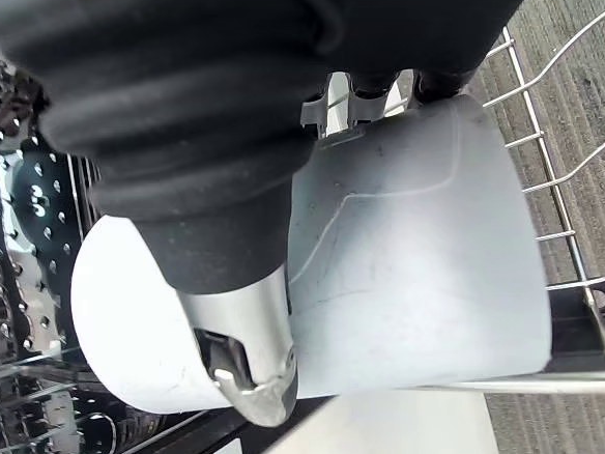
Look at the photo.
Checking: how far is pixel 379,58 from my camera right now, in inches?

Close to 2.5 in.

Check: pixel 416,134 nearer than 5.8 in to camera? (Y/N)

Y

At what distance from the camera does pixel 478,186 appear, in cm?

8.3 cm from the camera.

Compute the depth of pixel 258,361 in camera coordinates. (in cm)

The camera is 7.6 cm from pixel 258,361.

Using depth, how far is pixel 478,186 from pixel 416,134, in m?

I get 0.021 m.

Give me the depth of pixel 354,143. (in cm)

Maybe 9.4 cm.

